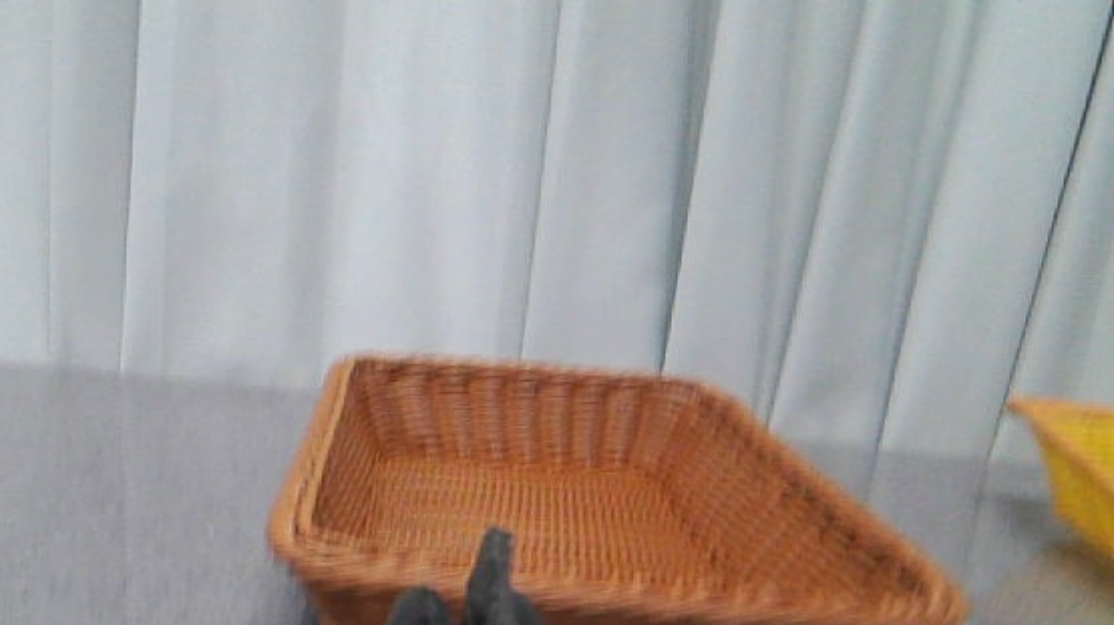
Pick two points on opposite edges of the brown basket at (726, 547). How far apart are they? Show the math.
True span ≈ 24.2 cm
Edge pixels: (284, 484), (963, 604)
Span in the image = √((963 - 284)² + (604 - 484)²) = 690 px
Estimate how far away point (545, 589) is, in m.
0.310
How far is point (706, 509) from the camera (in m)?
0.529
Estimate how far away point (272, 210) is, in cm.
75.6
